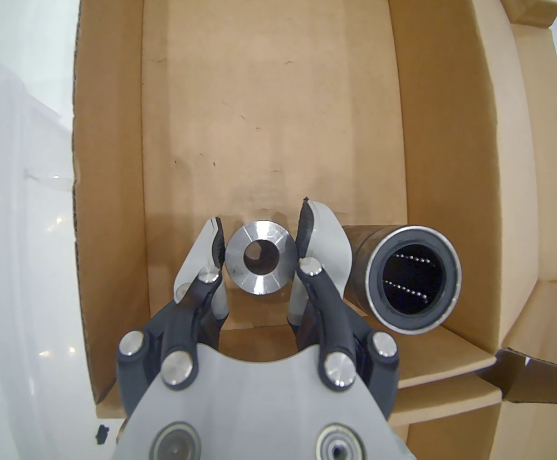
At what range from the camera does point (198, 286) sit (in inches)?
3.35

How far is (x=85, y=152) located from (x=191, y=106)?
84mm

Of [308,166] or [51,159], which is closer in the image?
[51,159]

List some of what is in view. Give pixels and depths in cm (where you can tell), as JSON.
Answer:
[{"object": "dark linear bearing", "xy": [411, 279], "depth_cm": 12.3}, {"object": "silver metal sleeve", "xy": [260, 259]}]

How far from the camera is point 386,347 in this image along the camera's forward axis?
70 mm

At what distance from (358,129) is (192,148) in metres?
0.128

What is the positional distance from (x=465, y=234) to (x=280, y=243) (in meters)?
0.118

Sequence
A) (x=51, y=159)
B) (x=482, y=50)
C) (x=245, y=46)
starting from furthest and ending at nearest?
(x=245, y=46) → (x=482, y=50) → (x=51, y=159)

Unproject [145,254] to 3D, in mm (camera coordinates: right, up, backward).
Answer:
(-93, -17, -146)

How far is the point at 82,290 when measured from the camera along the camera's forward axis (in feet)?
0.282

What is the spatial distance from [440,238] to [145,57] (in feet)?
0.724

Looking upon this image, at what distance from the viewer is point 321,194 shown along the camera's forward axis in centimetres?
16.6

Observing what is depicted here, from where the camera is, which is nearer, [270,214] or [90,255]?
[90,255]

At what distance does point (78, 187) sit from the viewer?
85mm

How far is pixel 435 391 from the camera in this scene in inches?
4.88

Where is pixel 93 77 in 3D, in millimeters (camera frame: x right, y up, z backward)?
(-90, 74, -92)

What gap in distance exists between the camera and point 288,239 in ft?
0.387

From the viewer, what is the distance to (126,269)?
0.121 metres
